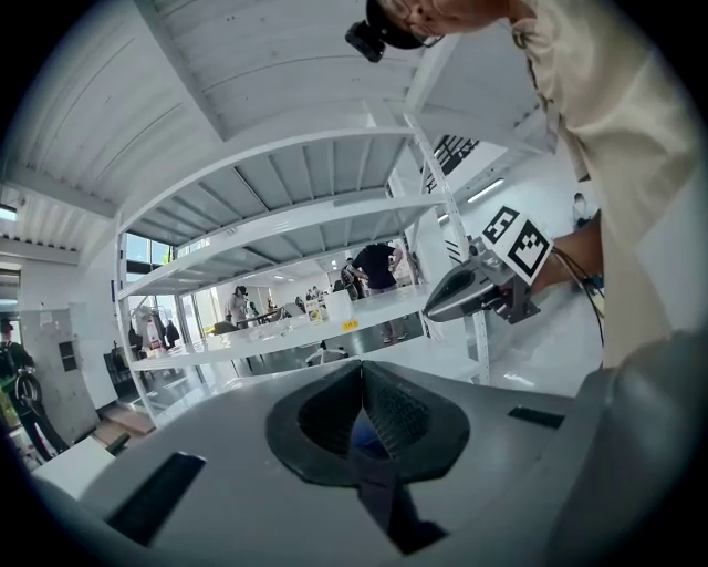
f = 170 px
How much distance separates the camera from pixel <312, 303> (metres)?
roughly 0.634 metres
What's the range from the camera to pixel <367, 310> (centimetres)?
roughly 65.6 centimetres
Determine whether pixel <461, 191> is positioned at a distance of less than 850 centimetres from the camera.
yes
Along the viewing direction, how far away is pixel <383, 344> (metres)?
roughly 2.166 metres
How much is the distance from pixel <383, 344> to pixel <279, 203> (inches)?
roughly 79.6 inches
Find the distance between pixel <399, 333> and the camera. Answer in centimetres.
roughly 210.2 centimetres
